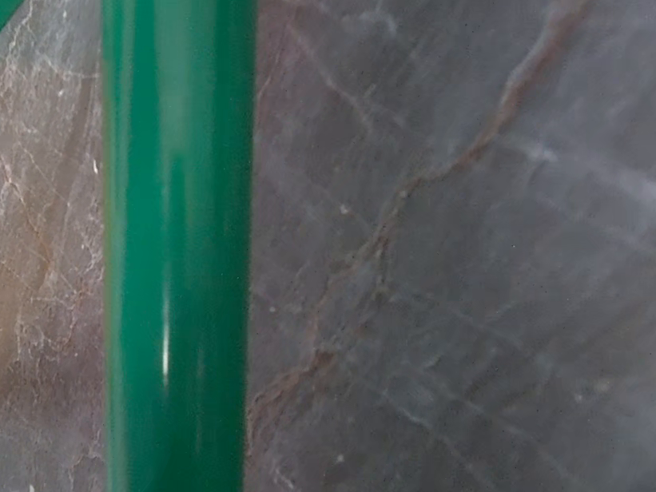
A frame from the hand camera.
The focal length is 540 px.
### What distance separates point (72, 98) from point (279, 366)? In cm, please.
9.0

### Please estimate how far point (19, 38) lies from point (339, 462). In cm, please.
14.2

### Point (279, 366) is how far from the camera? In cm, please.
11.4

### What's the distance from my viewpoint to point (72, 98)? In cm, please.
13.9

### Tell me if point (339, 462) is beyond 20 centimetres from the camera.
No

